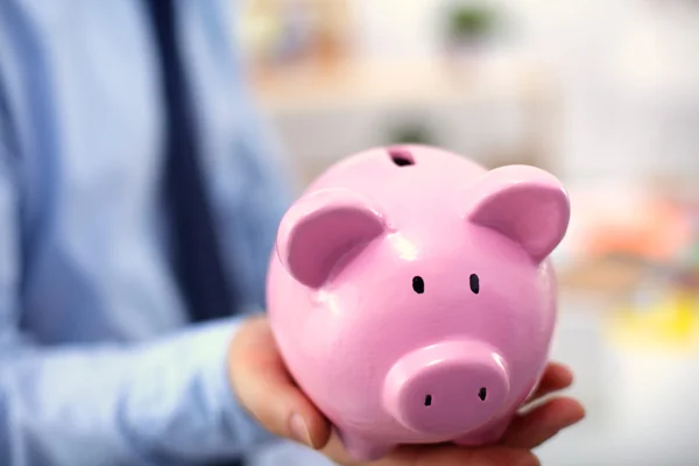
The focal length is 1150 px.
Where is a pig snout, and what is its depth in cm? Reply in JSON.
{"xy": [446, 388], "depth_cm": 54.2}
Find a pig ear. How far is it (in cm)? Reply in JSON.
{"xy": [325, 232], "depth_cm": 53.5}
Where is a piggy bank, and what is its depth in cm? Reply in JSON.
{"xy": [418, 295], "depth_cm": 54.0}
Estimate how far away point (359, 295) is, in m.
0.548
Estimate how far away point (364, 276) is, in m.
0.549
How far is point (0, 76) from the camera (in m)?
0.786
